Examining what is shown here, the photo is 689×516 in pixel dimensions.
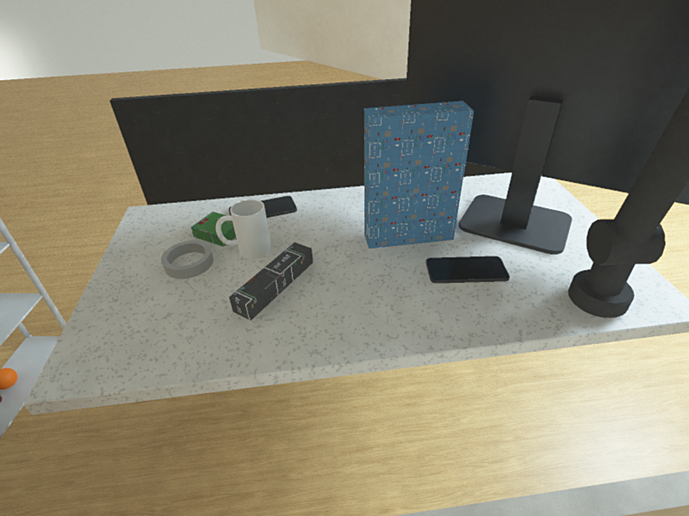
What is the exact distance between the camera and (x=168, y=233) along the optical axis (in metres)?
0.968

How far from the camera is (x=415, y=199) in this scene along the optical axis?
32.99 inches

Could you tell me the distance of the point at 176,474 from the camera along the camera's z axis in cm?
116.3

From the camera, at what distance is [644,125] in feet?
2.399

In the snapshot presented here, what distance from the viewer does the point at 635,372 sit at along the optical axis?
1376 mm

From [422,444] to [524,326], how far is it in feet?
2.134

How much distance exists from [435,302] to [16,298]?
141.6cm

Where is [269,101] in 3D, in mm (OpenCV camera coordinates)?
(-194, -403, 1098)

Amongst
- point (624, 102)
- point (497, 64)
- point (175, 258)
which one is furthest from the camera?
point (175, 258)

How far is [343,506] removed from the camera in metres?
1.084

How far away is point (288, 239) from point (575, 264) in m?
0.588

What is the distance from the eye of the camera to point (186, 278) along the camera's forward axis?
839 millimetres

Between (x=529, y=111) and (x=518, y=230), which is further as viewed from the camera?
(x=518, y=230)

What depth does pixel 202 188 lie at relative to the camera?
1221mm

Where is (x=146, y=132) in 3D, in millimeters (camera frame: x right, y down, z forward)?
(-513, -328, 1105)

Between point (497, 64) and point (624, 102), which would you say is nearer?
point (624, 102)

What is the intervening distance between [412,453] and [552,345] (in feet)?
2.134

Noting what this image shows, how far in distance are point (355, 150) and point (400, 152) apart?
0.457 meters

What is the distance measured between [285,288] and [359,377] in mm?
694

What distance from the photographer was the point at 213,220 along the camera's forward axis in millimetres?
952

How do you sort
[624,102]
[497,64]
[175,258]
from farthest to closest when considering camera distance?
[175,258]
[497,64]
[624,102]

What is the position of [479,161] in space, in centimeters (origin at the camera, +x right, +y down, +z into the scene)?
(28.9, -20.8, 91.3)
